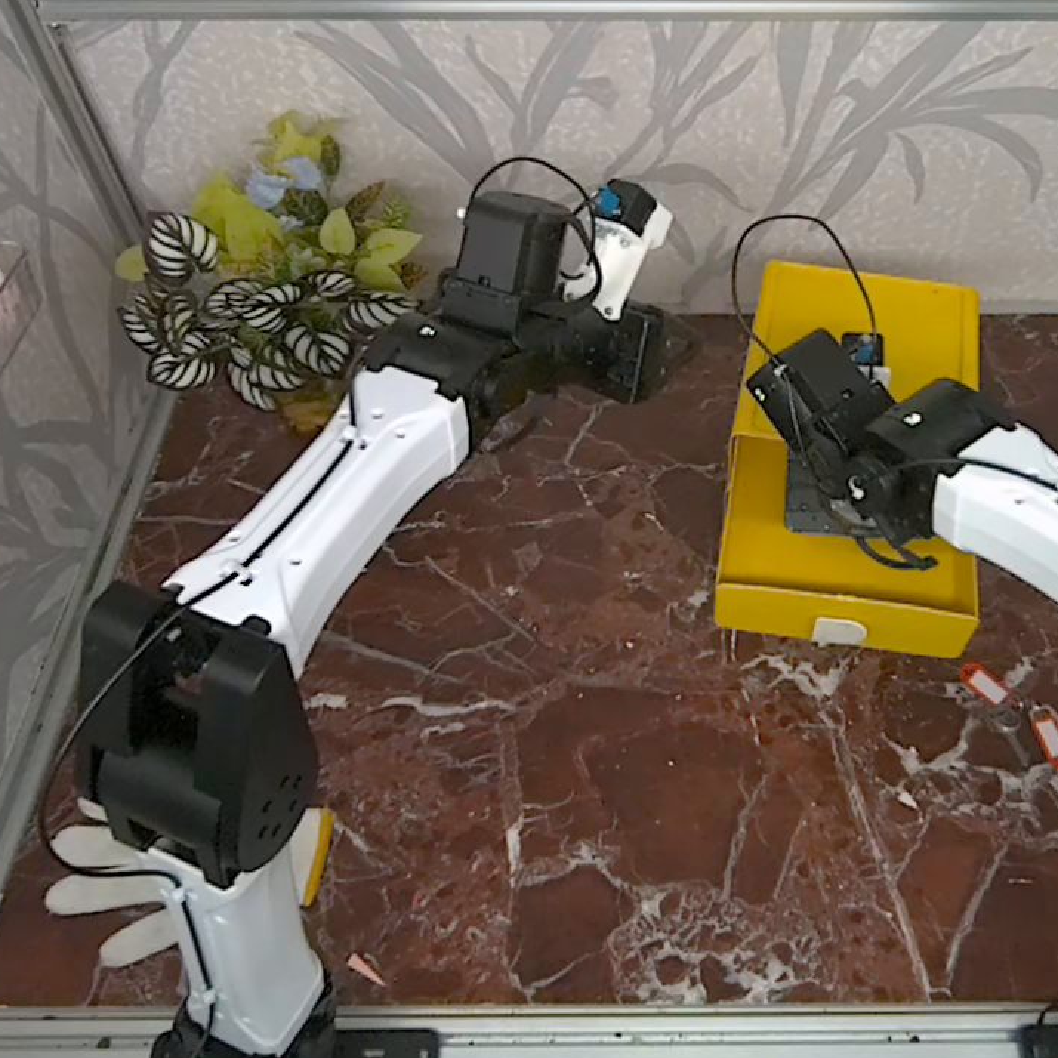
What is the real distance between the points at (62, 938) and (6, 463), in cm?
39.9
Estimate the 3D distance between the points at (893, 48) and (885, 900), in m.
0.747
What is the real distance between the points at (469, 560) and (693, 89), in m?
0.504
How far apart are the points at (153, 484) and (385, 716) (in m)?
0.369
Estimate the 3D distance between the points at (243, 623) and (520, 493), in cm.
59.7
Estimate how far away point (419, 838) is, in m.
0.863
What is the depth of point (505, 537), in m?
1.048
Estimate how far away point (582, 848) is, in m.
0.858
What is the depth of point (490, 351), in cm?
62.2
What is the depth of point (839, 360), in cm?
68.1
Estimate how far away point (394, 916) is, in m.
0.826
